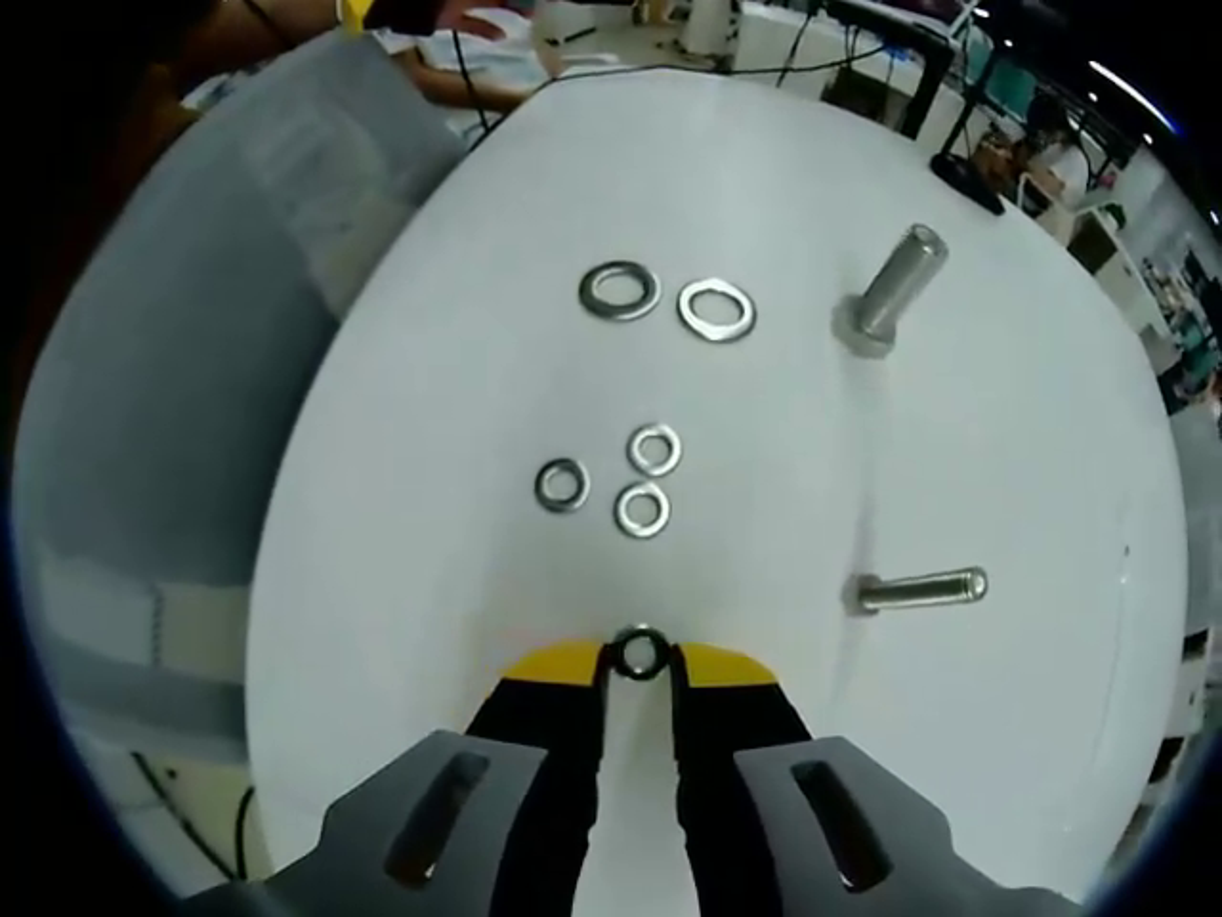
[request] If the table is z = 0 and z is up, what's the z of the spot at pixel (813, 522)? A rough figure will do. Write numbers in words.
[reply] zero millimetres
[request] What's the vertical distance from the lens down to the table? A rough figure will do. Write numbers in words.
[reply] one hundred thirty-four millimetres
